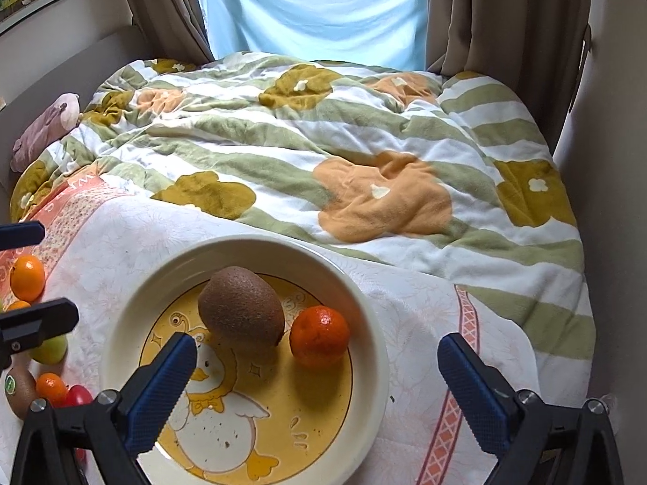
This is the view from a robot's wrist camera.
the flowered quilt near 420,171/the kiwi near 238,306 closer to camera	The kiwi
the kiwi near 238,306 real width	59 mm
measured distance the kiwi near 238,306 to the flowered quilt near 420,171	484 mm
